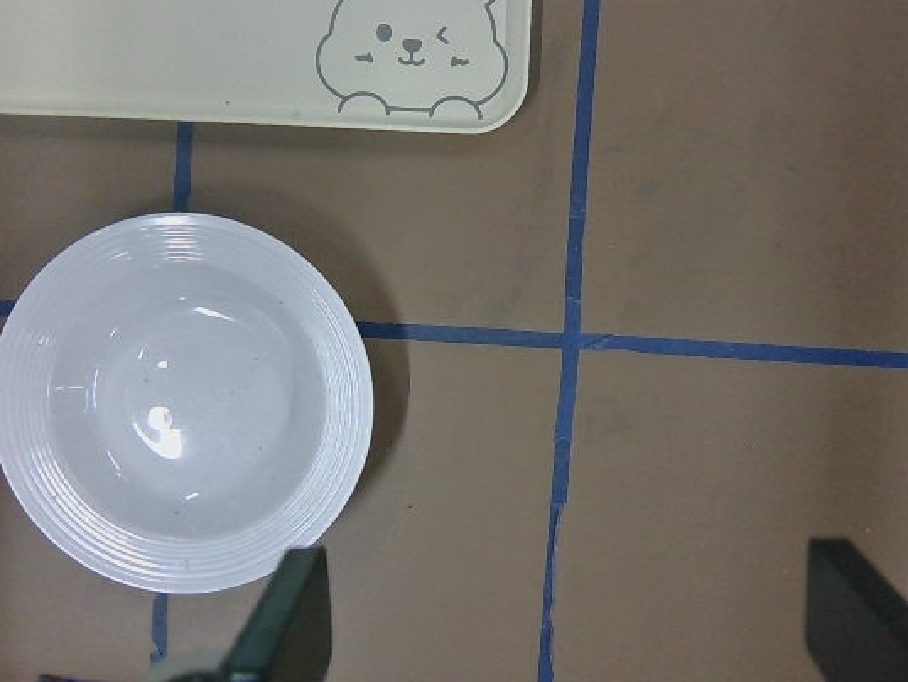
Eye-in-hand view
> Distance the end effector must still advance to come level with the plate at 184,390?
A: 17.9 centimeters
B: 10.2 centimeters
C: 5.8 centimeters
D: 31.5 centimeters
D: 31.5 centimeters
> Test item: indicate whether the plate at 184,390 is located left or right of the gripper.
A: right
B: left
B: left
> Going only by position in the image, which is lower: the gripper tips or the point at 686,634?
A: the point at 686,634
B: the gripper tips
A: the point at 686,634
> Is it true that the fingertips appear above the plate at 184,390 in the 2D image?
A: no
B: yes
A: no
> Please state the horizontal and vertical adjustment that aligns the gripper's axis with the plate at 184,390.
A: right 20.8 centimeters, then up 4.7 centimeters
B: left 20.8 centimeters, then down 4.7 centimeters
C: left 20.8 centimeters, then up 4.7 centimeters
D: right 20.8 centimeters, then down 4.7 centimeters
B: left 20.8 centimeters, then down 4.7 centimeters
